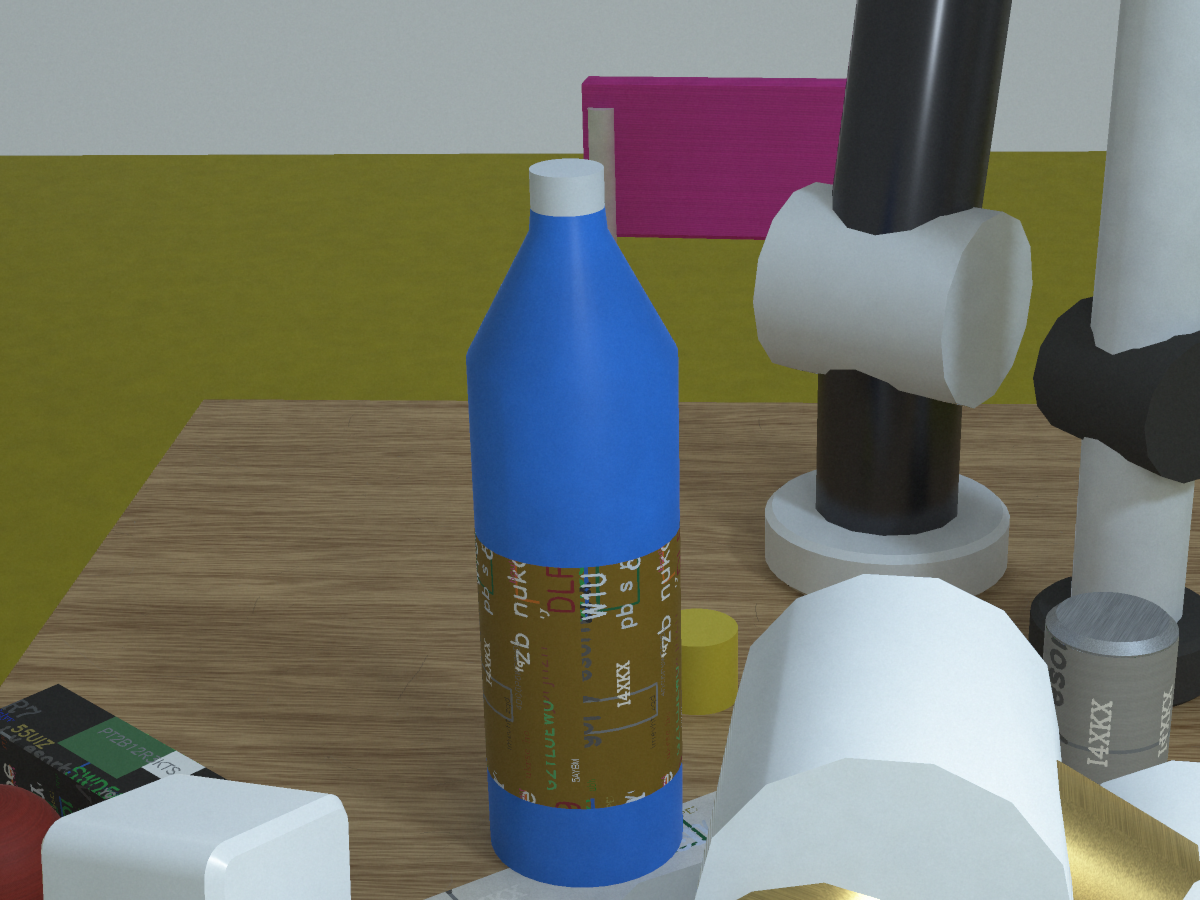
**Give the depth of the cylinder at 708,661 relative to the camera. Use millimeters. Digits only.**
1028

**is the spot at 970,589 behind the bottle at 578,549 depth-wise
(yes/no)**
yes

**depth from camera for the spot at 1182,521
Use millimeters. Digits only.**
1018

